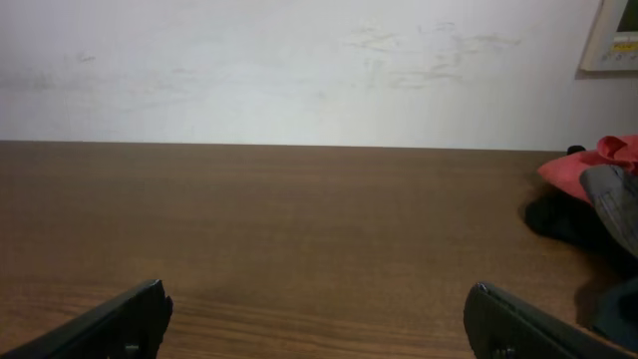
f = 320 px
The lateral shift required before the jaws line up with the grey garment at pixel <616, 199> is 313 millimetres right.
The forward distance from the fingertips along the gripper's pointing direction to the grey garment at pixel <616, 199> is 226 millimetres.
